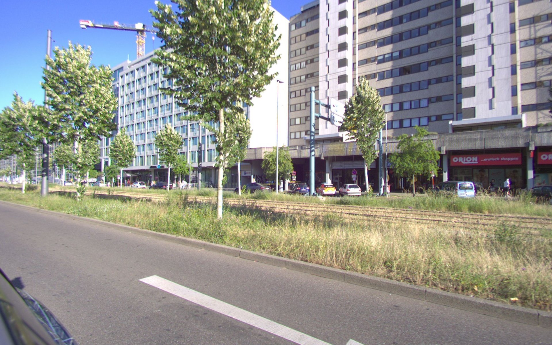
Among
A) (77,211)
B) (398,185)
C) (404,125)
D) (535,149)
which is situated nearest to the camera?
(77,211)

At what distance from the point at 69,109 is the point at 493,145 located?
35066 millimetres

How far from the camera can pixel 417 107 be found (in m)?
44.6

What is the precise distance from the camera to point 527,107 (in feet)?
121

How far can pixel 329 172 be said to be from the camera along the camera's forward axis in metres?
41.1

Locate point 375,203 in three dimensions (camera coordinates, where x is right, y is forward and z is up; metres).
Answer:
(5.48, 15.16, -1.64)

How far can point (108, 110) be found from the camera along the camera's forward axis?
1395 cm

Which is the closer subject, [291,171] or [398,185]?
[291,171]

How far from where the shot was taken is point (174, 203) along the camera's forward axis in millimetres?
12184

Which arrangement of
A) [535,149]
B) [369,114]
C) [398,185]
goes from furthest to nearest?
[398,185] → [535,149] → [369,114]

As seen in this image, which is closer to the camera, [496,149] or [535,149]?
[535,149]

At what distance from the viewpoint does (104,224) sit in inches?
339

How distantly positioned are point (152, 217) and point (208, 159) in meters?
48.7

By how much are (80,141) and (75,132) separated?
0.97 metres

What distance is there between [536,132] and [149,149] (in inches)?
2768

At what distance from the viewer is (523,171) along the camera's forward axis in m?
32.3

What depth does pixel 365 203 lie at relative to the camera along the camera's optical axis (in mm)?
15374

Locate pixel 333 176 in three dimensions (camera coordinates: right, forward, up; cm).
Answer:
(1029, 4742, -73)

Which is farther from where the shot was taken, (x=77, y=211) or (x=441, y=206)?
(x=441, y=206)

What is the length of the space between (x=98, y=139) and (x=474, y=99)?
43.5m

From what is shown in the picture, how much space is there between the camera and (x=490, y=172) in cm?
3410

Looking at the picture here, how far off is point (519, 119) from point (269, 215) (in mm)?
37004

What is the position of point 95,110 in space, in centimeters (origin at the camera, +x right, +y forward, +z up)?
(-830, 1347, 279)
